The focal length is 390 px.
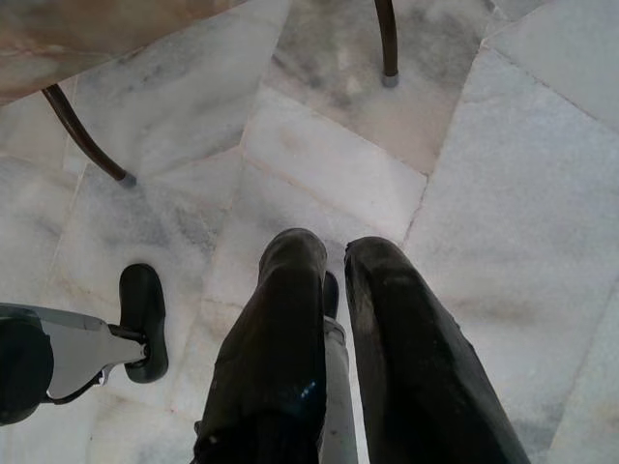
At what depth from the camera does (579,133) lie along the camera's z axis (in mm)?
621

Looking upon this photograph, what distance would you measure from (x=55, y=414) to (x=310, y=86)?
711 millimetres

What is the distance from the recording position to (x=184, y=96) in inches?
25.91

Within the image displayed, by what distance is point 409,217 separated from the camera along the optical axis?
62.8cm

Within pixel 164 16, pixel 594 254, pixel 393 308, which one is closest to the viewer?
pixel 393 308

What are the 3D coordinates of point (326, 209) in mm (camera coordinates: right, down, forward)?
(32, -30, 639)

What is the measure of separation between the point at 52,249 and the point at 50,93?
305 mm

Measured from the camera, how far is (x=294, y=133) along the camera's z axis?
2.113 ft

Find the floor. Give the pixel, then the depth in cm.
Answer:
(503, 145), 62.3 cm

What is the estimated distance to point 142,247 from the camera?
66.5 cm

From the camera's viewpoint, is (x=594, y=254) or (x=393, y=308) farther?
(x=594, y=254)

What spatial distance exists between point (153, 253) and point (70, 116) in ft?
0.804

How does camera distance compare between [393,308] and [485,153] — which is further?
[485,153]

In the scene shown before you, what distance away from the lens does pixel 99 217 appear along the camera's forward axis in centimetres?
67.3

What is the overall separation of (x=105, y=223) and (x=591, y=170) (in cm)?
80.8

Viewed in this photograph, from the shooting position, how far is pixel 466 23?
62.5 centimetres

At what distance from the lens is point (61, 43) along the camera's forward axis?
1.201 feet

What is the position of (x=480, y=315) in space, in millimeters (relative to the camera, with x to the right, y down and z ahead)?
(277, 140, 620)
